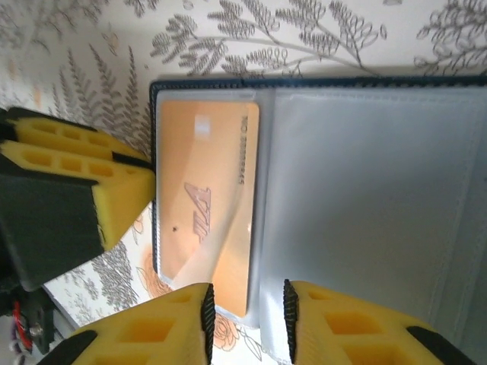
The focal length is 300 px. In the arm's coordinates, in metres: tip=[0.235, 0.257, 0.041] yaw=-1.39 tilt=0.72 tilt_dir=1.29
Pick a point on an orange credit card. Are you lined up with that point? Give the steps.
Orange credit card: at (205, 190)
Spot straight below the gripper: (288, 268)
Error right in the image ≈ -0.036 m
Error up in the image ≈ 0.028 m
Image right, in the arm's axes = (cos(yaw), sin(yaw)) = (cos(-1.39), sin(-1.39)) = (0.180, -0.984)
Image up, in the arm's axes = (-sin(yaw), cos(yaw)) = (0.984, 0.180)
Move = error right * image right + error up * image up = -0.036 * (0.180, -0.984) + 0.028 * (0.984, 0.180) = (0.021, 0.040) m
Target = tip + move = (0.235, 0.257) + (0.021, 0.040) = (0.256, 0.297) m
Distance to move = sqrt(0.021^2 + 0.040^2) = 0.045 m
Lined up (within 0.02 m)? 0.045 >= 0.02, so no
